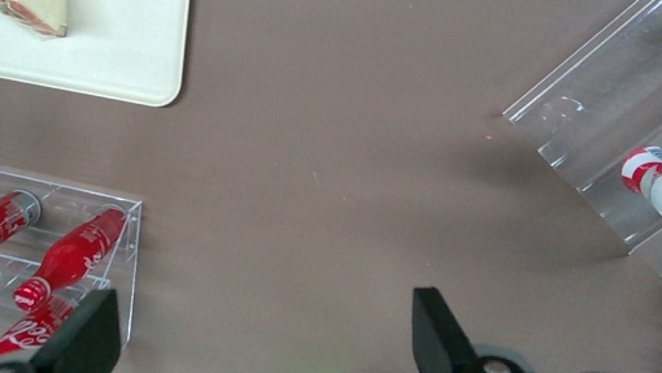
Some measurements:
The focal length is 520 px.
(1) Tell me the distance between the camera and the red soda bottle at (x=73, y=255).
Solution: 538 mm
